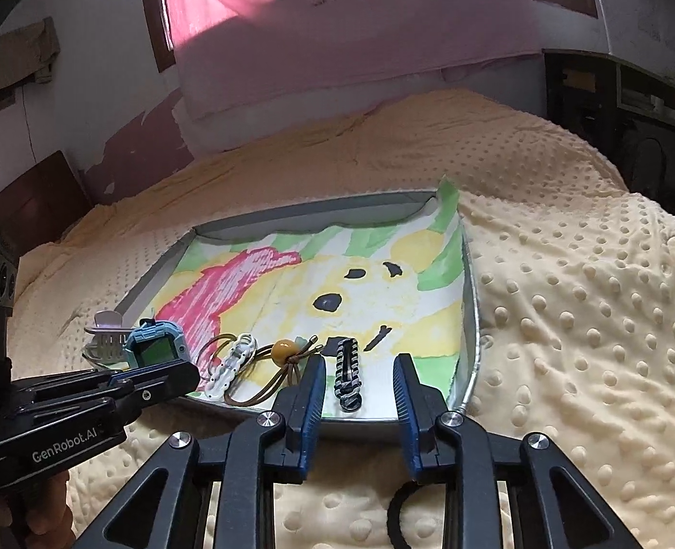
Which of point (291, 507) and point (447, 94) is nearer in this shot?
point (291, 507)

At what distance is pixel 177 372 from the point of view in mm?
137

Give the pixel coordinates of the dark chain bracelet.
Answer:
(349, 372)

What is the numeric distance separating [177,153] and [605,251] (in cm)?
139.3

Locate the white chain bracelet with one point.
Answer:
(231, 368)

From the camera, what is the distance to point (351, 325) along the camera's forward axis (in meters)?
0.201

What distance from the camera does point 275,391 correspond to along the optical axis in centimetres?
15.9

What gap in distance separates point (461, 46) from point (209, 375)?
1.060 metres

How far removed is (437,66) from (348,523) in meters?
1.069

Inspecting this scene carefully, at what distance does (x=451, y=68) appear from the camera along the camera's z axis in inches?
29.28

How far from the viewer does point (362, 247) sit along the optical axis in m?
0.281

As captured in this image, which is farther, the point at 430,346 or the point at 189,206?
the point at 189,206

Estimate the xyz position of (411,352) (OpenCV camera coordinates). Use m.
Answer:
(0.043, 0.046, 0.167)

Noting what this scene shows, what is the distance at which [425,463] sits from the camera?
62 millimetres

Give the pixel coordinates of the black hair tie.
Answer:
[401, 527]

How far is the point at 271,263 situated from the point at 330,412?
18.6 cm

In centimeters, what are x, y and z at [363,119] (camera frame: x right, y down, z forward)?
(7.6, -48.5, 83.5)

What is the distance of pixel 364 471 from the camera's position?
0.116 metres

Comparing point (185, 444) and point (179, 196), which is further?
point (179, 196)

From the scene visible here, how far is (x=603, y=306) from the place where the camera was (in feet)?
0.419
